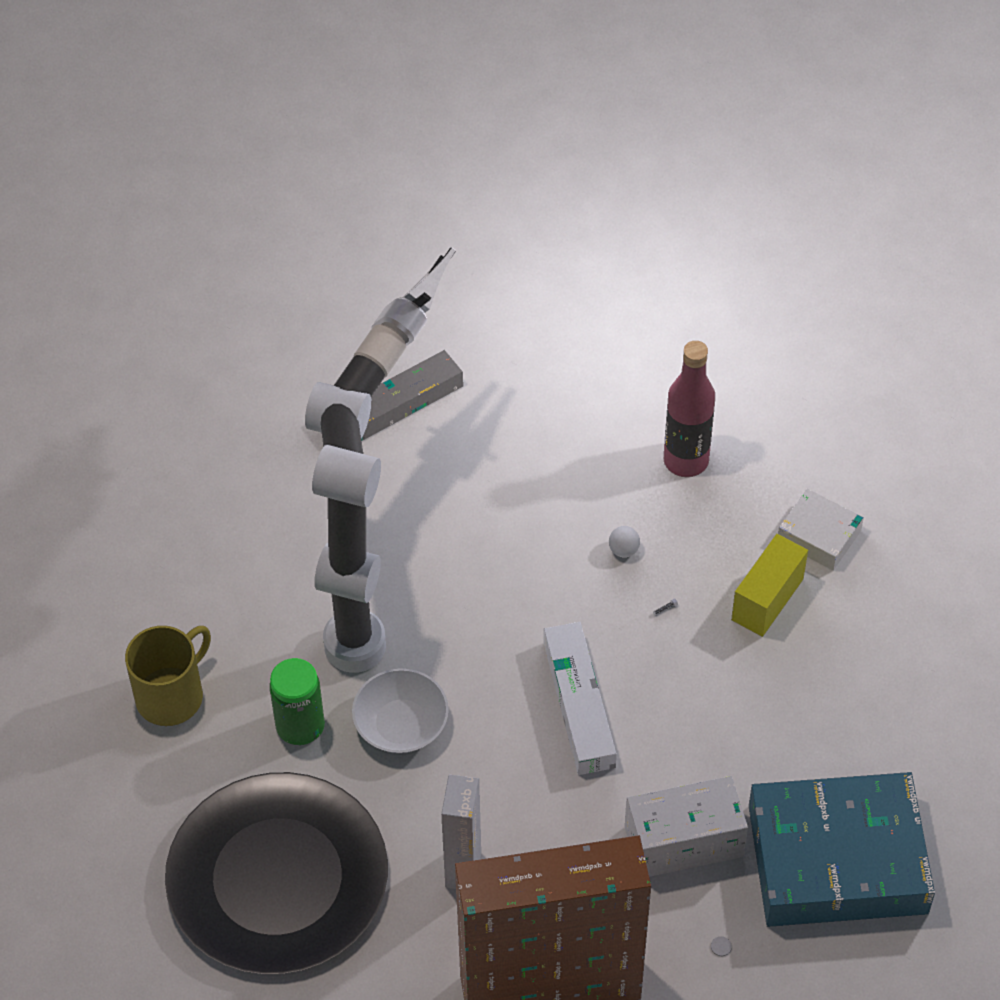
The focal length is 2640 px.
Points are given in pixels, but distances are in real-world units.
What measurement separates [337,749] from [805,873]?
0.585m

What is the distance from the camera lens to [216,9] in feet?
12.769

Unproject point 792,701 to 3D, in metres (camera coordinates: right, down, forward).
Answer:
(0.357, 0.246, 3.223)

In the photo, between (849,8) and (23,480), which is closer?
(23,480)

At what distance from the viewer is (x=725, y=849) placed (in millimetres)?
3076

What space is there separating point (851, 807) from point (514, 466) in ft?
2.165

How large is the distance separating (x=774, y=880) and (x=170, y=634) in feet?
2.560

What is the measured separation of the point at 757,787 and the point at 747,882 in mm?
111

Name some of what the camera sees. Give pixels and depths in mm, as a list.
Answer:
- bottle (690,415): 3300 mm
- ball (624,541): 3313 mm

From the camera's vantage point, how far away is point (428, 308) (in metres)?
3.165

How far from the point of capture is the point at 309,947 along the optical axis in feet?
9.943

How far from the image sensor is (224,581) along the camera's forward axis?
332.7 centimetres

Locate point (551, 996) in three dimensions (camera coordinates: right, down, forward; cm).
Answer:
(5.8, 55.6, 295.5)

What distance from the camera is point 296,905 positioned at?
3.069 metres

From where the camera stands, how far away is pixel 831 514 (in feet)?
10.955

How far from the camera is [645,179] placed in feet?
12.137

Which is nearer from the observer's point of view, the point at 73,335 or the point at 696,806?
the point at 696,806

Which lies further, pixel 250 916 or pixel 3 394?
pixel 3 394
